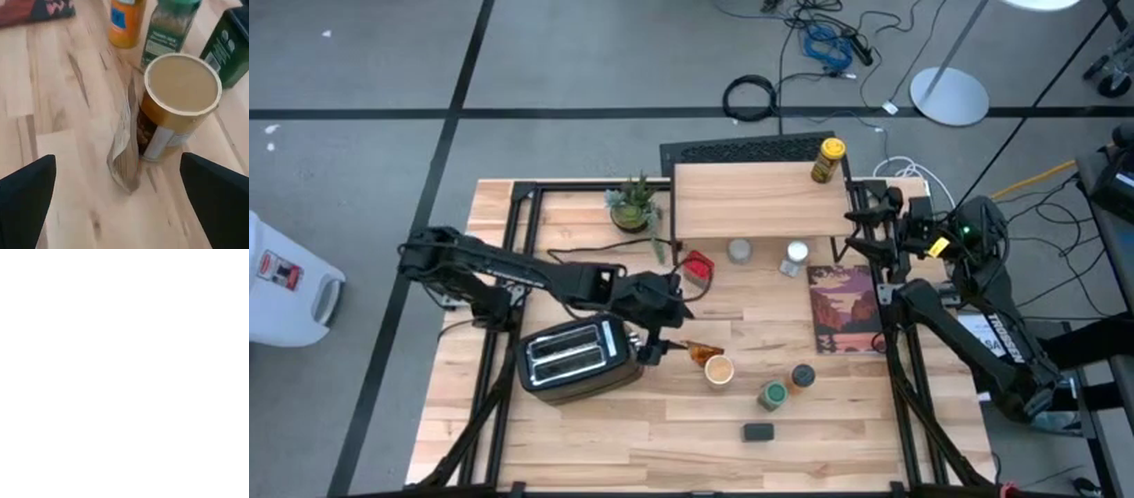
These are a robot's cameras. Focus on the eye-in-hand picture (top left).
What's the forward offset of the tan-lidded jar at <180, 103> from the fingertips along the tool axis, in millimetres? About 60 millimetres, forward only.
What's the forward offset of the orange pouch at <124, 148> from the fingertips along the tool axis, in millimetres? About 60 millimetres, forward only.
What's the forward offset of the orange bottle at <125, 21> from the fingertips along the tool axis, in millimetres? About 219 millimetres, forward only.
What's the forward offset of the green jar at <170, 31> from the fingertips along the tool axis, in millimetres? About 169 millimetres, forward only.
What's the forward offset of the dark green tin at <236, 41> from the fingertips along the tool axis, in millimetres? About 163 millimetres, forward only.
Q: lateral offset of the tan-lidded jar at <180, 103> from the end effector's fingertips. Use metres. Around 0.048 metres to the right.
